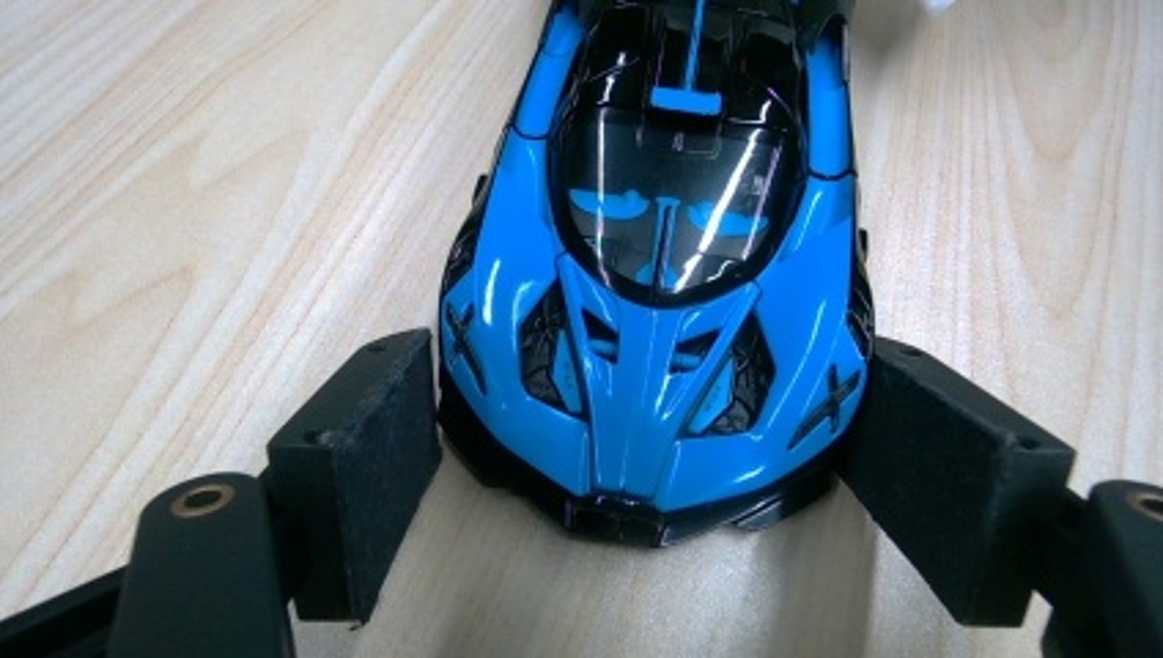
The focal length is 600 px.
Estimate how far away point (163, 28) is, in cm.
15.9
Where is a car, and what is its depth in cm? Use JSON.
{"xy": [656, 322], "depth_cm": 8.1}
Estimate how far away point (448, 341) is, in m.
0.085
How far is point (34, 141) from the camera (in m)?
0.140
